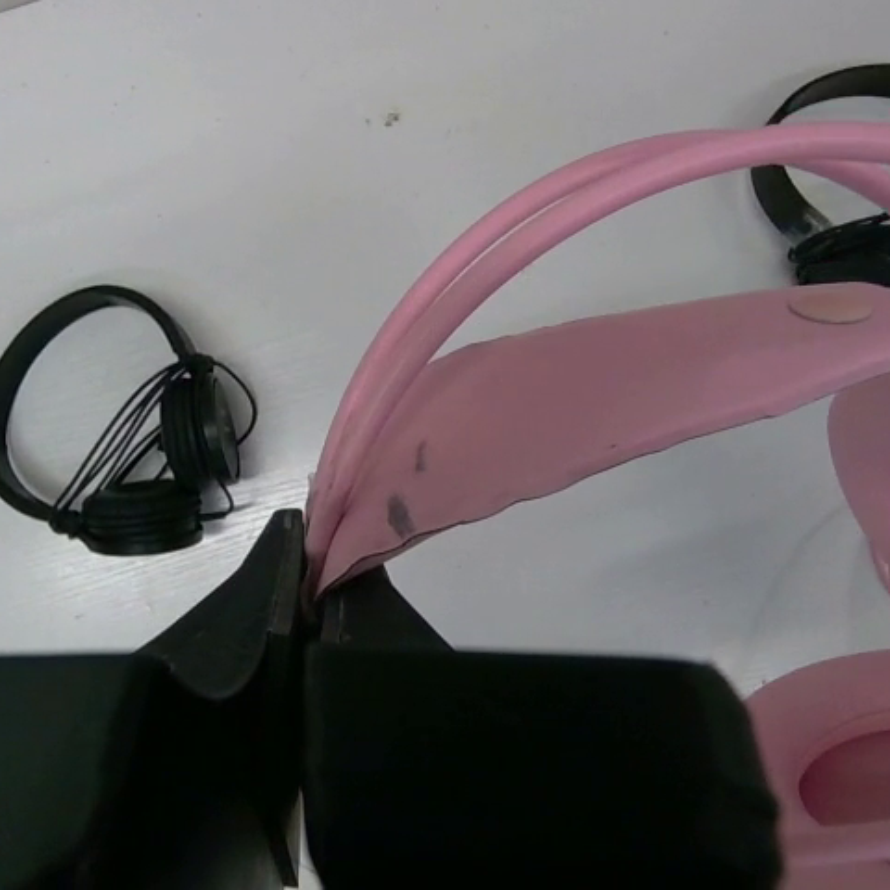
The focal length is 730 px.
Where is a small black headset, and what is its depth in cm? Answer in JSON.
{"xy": [870, 249], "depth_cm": 40.7}
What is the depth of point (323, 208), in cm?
47.0
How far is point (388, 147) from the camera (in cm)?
47.0
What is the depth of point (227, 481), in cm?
42.3
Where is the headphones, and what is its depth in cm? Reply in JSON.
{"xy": [125, 518], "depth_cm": 40.3}
